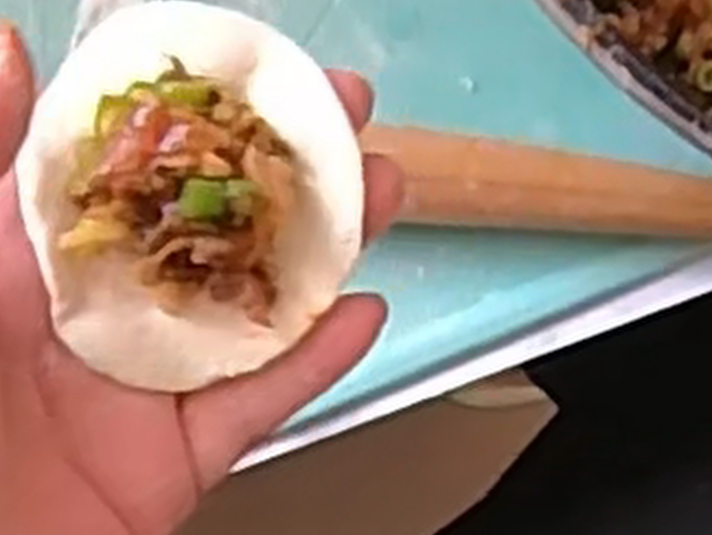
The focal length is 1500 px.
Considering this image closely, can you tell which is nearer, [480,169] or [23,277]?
[23,277]

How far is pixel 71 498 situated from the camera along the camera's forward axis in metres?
0.261

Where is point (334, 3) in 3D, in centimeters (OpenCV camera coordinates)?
(-0.6, -7.1, 40.7)

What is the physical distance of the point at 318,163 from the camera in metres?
0.274

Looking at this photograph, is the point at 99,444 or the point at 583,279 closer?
the point at 99,444

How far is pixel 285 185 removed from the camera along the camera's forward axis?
0.878ft

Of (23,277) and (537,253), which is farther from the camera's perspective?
(537,253)

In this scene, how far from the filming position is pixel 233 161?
26.3 cm

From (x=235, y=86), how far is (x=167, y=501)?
7.6 cm

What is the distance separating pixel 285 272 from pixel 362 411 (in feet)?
0.409

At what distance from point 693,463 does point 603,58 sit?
0.184 metres

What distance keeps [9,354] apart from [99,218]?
28 mm

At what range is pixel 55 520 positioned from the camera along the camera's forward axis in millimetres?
257

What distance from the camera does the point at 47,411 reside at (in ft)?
0.871

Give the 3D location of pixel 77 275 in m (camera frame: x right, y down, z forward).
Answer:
(-0.049, 0.001, 0.266)

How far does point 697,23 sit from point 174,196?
165 mm

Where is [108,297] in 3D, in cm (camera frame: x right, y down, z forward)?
(-4.4, 0.5, 26.8)

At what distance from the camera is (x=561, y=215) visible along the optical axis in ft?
1.252

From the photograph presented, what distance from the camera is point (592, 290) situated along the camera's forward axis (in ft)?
1.316

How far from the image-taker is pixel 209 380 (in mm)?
271
